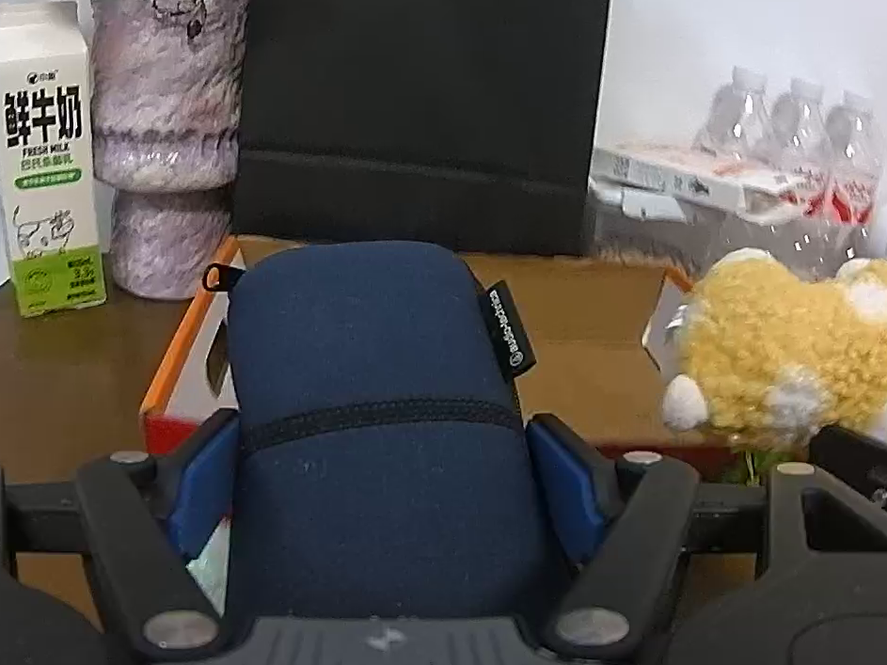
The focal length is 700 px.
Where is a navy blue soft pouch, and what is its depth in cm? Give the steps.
Pixel: (379, 379)
Opposite edges: (240, 435), (523, 428)
Span in pixels = √((523 − 240)² + (435 − 428)²) = 283 px
True span ≈ 5.9 cm
Depth = focal length × true span ÷ span in pixels = 700 × 5.9 ÷ 283 = 14.6 cm
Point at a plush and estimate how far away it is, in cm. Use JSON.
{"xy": [816, 360], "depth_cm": 16.2}
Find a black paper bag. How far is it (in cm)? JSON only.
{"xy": [421, 69], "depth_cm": 47.2}
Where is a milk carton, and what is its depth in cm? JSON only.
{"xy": [45, 153], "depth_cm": 46.1}
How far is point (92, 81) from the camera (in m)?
0.486
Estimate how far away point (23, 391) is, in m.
0.397
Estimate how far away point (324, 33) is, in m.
0.469
